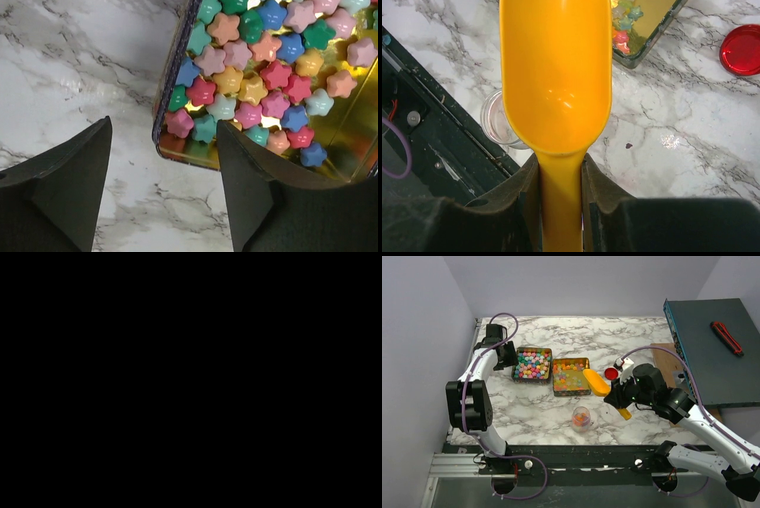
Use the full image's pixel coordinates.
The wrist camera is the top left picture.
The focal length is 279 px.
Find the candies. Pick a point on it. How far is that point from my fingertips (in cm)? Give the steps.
Where the fingertips would meet: at (163, 126), depth ≈ 14.9 cm
Candies: at (273, 23), depth ≈ 20.3 cm
Forward = object depth - fingertip depth = 20.3 - 14.9 = 5.4 cm
Right of the fingertips ≈ 7.8 cm
Down from the fingertips ≈ -6.8 cm
Total distance = sqrt(forward^2 + right^2 + down^2) = sqrt(5.4^2 + 7.8^2 + (-6.8)^2) = 11.7 cm
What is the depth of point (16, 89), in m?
0.218
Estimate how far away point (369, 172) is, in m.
0.211
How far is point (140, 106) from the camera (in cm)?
23.3
